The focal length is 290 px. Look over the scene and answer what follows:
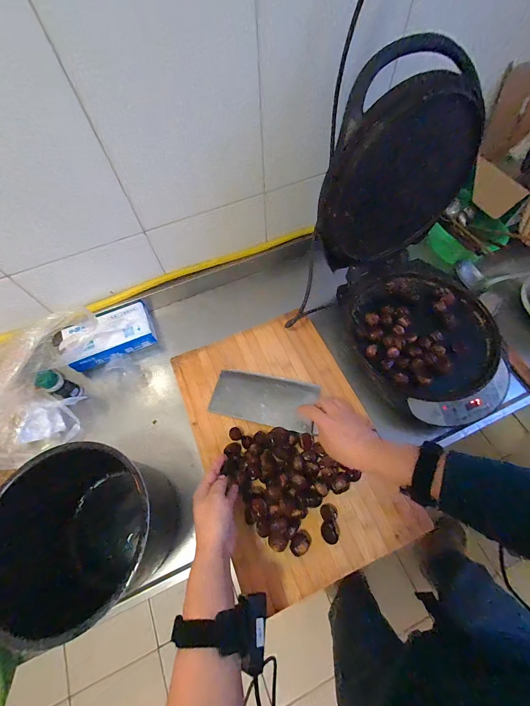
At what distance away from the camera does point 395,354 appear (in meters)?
0.57

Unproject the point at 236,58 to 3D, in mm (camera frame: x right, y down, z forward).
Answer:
(-40, -418, 418)

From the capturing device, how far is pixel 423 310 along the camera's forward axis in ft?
2.02

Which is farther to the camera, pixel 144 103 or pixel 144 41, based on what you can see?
pixel 144 103

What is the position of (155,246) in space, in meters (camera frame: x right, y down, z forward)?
(-0.228, -0.222, 0.613)

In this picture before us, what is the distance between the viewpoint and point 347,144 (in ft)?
1.42

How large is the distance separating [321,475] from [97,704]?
1.31 meters

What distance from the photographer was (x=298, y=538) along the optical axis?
455mm

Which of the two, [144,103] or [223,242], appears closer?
[144,103]

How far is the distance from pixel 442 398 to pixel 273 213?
50.4 cm

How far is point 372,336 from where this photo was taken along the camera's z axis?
587 mm

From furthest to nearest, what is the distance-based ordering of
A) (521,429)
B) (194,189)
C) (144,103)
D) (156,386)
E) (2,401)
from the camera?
(521,429) > (156,386) > (194,189) > (2,401) > (144,103)

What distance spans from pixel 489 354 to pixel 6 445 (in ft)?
2.93

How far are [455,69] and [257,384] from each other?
571 millimetres

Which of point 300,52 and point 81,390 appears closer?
point 300,52

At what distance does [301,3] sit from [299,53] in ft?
0.15

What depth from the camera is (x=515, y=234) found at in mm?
712

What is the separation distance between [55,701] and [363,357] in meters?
1.49

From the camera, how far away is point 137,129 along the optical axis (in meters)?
0.45

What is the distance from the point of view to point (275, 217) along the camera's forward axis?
25.68 inches

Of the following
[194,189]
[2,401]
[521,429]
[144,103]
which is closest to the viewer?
[144,103]

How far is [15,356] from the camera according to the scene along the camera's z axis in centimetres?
50.0

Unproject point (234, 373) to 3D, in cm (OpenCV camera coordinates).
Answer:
(-6.2, 4.1, 60.1)
